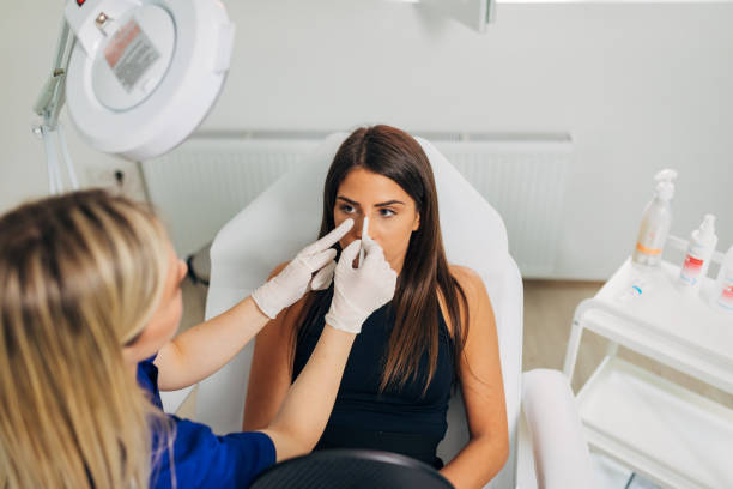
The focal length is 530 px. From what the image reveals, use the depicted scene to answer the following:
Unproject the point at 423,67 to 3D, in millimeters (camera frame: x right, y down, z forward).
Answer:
(211, -655, 1957)

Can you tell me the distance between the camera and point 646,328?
1.29 metres

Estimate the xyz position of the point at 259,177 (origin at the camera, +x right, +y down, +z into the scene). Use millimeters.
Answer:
(-441, -274, 2174)

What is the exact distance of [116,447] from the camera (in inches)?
25.0

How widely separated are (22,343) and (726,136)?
2.29 metres

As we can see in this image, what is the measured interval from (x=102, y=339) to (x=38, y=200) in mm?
175

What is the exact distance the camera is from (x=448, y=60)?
1.93 m

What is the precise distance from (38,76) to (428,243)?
1.82 metres

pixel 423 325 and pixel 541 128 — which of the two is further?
pixel 541 128

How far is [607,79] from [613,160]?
0.32 metres

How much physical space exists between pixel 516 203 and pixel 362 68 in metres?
0.81

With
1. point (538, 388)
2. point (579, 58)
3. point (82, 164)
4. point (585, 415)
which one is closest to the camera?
point (538, 388)

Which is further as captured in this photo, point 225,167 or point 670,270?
point 225,167

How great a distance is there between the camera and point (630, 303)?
136cm

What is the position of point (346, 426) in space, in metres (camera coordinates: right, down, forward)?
(-0.04, 0.39, 1.14)

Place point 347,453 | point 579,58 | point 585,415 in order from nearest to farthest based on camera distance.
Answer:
point 347,453 < point 585,415 < point 579,58

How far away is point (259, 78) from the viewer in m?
2.04

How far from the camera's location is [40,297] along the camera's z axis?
53 cm

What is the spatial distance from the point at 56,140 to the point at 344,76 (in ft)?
4.07

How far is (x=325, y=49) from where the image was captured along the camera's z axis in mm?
1965

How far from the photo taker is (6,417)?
1.93 feet

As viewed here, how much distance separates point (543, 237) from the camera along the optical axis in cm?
221

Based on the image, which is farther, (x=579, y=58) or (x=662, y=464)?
(x=579, y=58)
